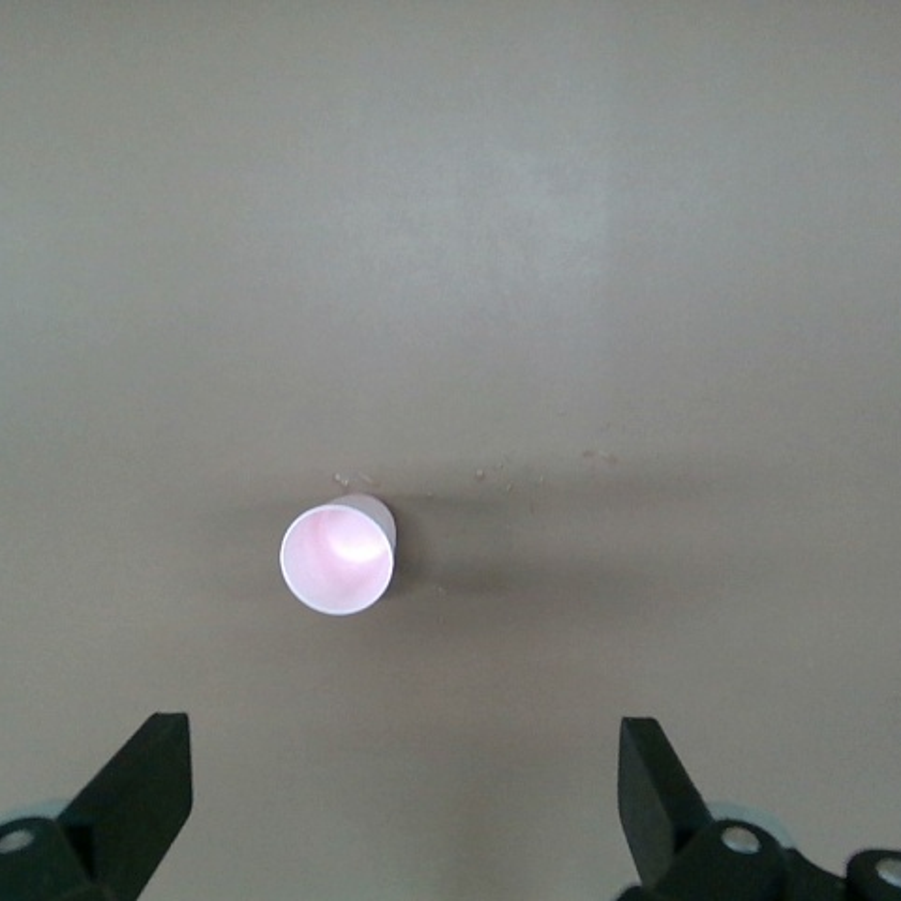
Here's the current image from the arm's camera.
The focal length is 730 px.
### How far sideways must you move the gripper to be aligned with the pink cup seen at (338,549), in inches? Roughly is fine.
left: 3 in

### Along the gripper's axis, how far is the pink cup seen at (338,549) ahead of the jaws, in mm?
387 mm

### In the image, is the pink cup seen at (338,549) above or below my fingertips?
above

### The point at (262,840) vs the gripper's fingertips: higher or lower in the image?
lower

